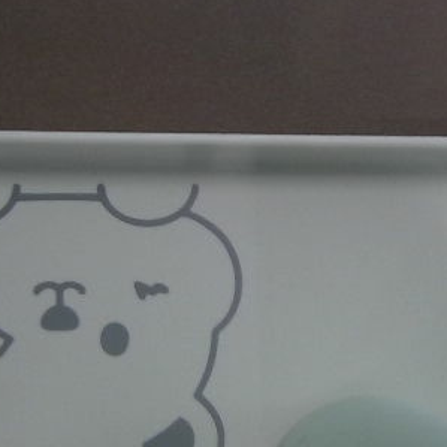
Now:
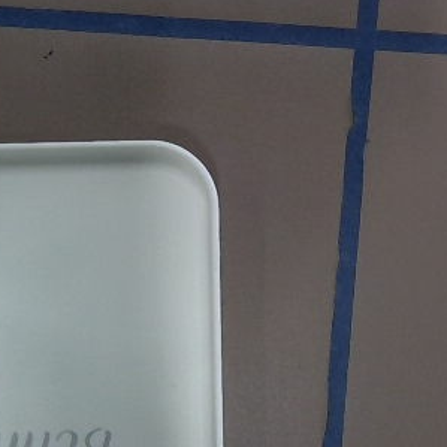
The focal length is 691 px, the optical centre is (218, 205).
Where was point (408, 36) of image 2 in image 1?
out of view
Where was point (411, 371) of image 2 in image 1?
out of view
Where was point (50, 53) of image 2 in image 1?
out of view
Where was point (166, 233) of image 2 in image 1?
out of view
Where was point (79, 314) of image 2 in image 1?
out of view
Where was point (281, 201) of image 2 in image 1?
out of view
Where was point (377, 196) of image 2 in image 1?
out of view
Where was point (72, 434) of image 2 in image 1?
out of view
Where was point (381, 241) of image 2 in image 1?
out of view
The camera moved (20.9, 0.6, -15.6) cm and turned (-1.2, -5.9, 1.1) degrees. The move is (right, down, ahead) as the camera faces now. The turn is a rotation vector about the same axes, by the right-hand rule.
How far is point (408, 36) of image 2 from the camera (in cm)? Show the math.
In image 1: out of view, so can't triangulate
Depth ≈ 34.7 cm
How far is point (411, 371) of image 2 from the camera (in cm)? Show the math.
In image 1: out of view, so can't triangulate
Depth ≈ 35.7 cm
